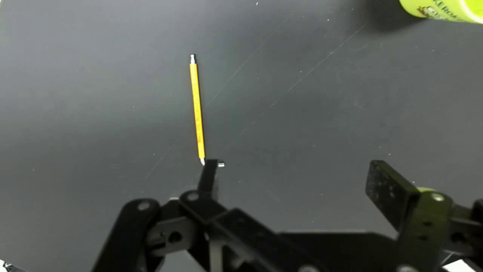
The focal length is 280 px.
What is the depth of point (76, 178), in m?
0.405
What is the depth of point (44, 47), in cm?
32.5
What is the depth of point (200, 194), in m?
0.117
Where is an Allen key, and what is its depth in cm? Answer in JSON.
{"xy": [196, 109], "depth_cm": 36.5}
